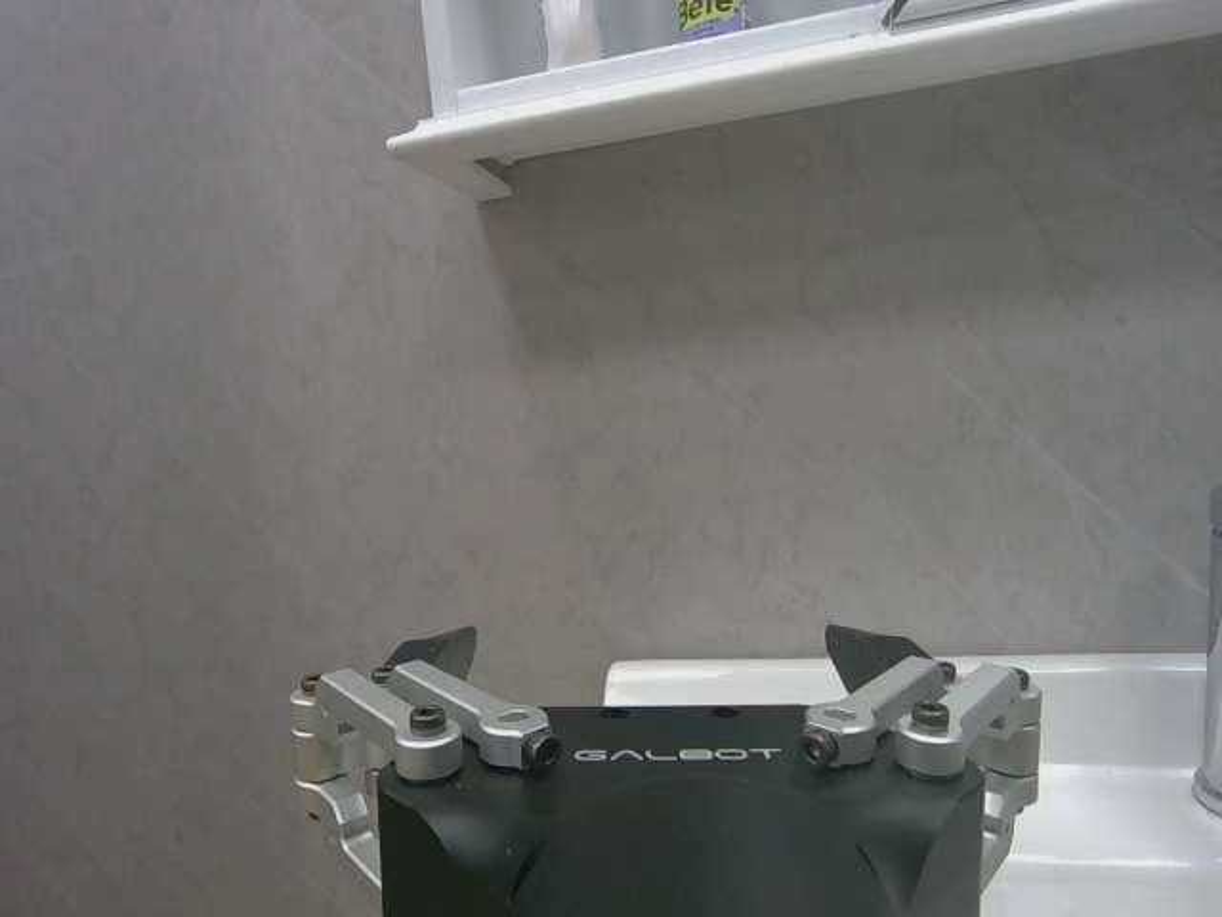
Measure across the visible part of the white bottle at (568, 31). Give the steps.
Real size ≈ 3.3 cm
Edge pixels: (546, 34), (597, 28)
Size in the image = √((597 - 546)² + (34 - 28)²) = 51 px
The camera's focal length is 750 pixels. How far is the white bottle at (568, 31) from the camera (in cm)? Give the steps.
Depth = focal length · real size / size in the image = 750 · 3.3 / 51 = 48.5 cm
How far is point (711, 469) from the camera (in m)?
0.56
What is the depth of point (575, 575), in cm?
59.9
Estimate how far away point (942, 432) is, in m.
0.52
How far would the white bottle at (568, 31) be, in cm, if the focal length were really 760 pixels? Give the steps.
Depth = focal length · real size / size in the image = 760 · 3.3 / 51 = 49.2 cm
